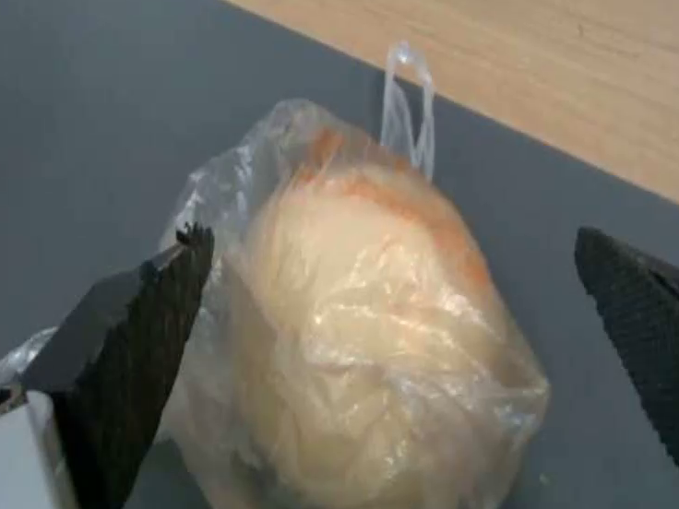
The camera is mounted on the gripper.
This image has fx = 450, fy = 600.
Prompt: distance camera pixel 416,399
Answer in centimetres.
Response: 9 cm

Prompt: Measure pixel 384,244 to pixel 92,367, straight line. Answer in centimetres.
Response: 6 cm

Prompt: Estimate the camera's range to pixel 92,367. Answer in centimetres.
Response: 8 cm

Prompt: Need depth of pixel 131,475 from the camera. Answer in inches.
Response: 3 in

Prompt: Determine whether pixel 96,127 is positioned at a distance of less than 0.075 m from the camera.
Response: no

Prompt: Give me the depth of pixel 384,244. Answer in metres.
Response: 0.10 m

